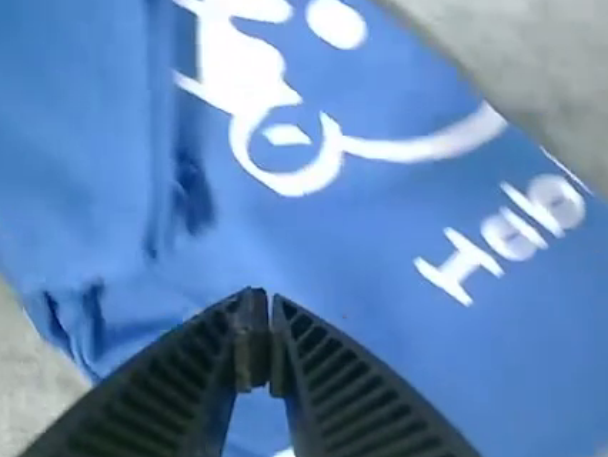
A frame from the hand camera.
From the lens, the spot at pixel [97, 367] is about 20.6 centimeters away.
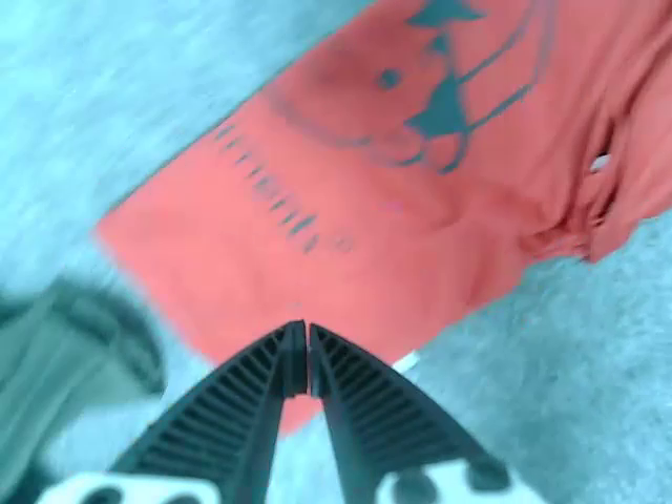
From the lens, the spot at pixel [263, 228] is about 24.0 centimeters away.
